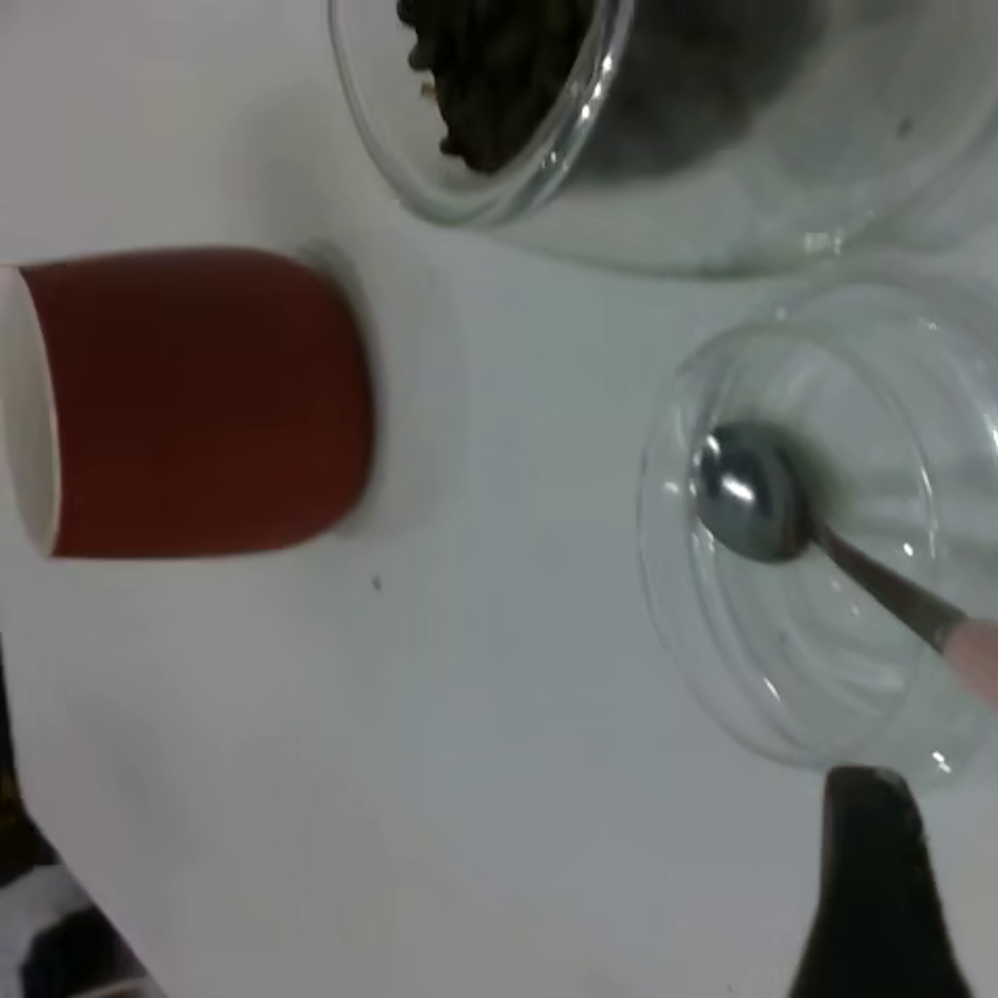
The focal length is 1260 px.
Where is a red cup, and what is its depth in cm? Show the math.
Position in the image: (188, 410)
Edges: (186, 250), (186, 556)
Span in the image = 556 - 250 = 306 px
Real span: about 8.8 cm
Depth = focal length * real span / span in the image = 1260 * 8.8 / 306 = 36.2 cm
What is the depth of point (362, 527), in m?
0.400
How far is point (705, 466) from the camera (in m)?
0.257
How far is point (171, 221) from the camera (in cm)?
50.8
